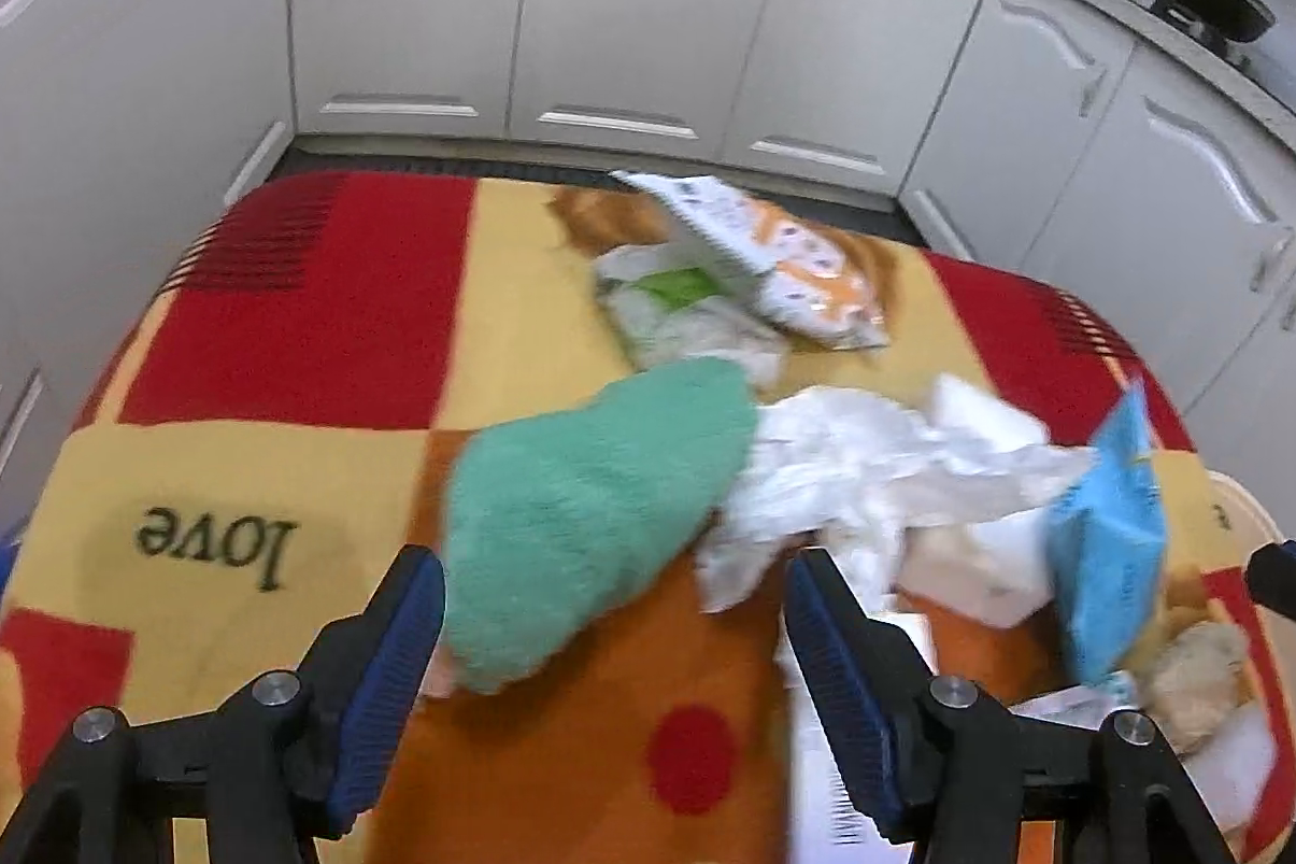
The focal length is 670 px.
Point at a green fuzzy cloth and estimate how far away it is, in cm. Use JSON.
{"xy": [565, 517], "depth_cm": 16.2}
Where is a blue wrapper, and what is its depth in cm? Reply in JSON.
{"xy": [1108, 526], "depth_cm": 16.0}
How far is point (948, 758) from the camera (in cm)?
6.4
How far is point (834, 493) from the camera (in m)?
0.177
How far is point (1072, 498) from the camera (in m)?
0.187
